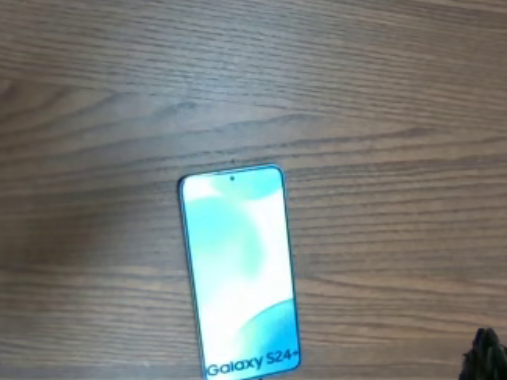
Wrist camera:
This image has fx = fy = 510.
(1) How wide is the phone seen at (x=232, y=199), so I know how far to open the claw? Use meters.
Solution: 0.074
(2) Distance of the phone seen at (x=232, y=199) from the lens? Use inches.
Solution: 14.2
